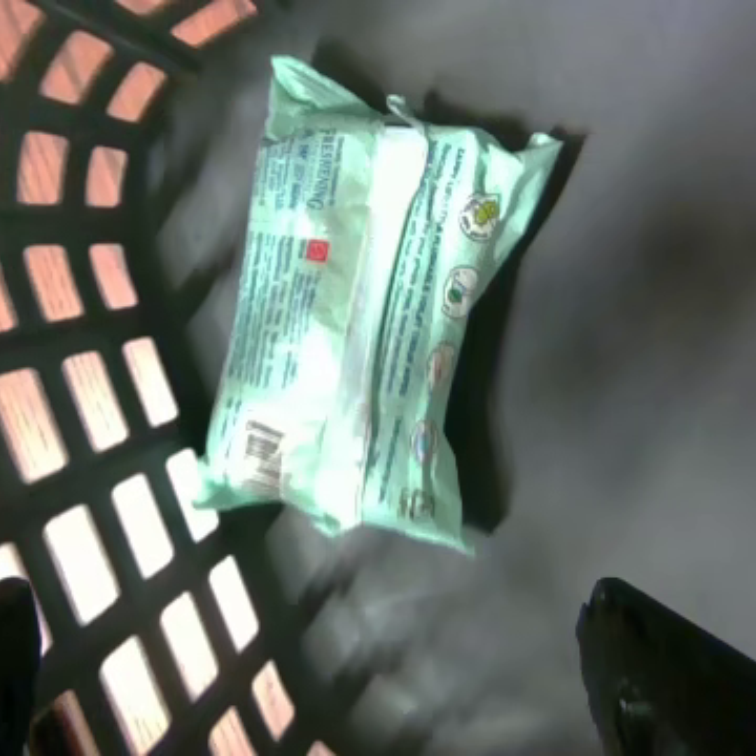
- Tell me the end-effector-frame translation to the green packet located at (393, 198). In mm, please. Use signs: + is right and down and forward.
= (+22, -40, +92)
